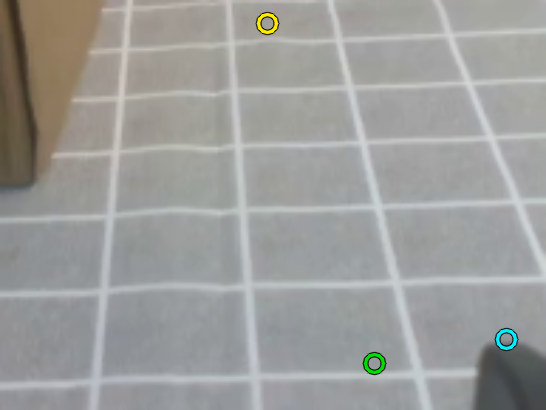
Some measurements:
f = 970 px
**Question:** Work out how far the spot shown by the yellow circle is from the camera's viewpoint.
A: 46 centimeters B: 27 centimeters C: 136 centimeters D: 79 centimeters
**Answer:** A

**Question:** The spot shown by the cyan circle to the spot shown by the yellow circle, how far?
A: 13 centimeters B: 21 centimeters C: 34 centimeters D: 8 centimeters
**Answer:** B

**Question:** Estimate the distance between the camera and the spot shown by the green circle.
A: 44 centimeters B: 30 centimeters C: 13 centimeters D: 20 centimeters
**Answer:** B

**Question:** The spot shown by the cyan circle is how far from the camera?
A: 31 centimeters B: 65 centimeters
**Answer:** A

